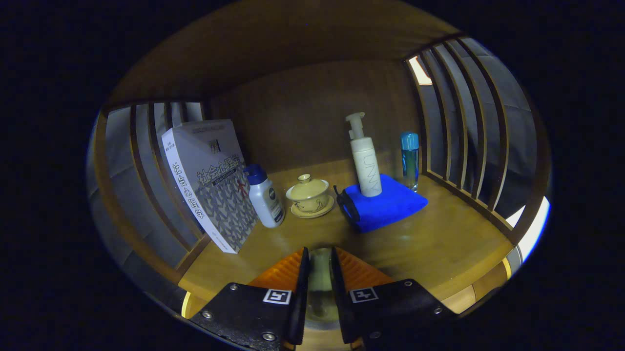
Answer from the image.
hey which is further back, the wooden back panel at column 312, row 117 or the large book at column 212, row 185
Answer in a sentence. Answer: Measured from the camera, the farther of the wooden back panel at column 312, row 117 and the large book at column 212, row 185 is the wooden back panel.
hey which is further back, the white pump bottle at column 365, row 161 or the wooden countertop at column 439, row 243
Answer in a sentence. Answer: Measured from the camera, the farther of the white pump bottle at column 365, row 161 and the wooden countertop at column 439, row 243 is the white pump bottle.
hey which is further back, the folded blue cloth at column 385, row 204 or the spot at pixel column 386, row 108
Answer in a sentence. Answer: Measured from the camera, the farther of the folded blue cloth at column 385, row 204 and the spot at pixel column 386, row 108 is the spot at pixel column 386, row 108.
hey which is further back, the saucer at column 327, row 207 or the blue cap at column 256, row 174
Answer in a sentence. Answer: Measured from the camera, the farther of the saucer at column 327, row 207 and the blue cap at column 256, row 174 is the saucer.
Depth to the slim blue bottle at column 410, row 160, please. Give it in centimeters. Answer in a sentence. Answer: In camera coordinates, the slim blue bottle at column 410, row 160 has a depth of 26.3 centimeters.
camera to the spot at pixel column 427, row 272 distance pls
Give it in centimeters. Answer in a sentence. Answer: Measured from the camera, the spot at pixel column 427, row 272 is 12.3 centimeters away.
